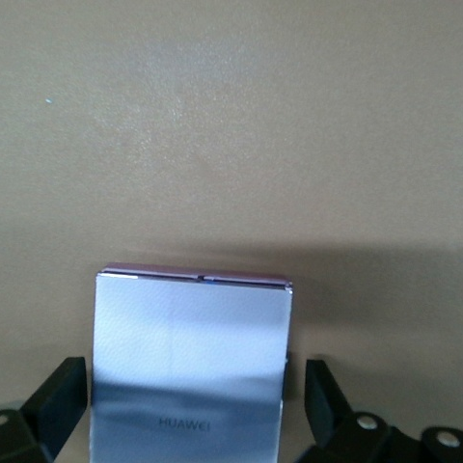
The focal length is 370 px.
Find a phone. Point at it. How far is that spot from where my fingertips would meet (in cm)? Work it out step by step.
Where the fingertips would meet: pixel (199, 368), depth ≈ 16.4 cm
Phone: pixel (190, 342), depth ≈ 14.2 cm
Forward = object depth - fingertip depth = 14.2 - 16.4 = -2.2 cm
Right of the fingertips ≈ -0.2 cm
Down from the fingertips ≈ -1.8 cm
Straight-line distance = √(forward² + right² + down²) = √((-2.2)² + (-0.2)² + (-1.8)²) = 2.8 cm
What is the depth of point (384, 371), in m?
0.152
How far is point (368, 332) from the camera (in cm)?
15.1
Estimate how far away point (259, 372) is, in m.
0.141
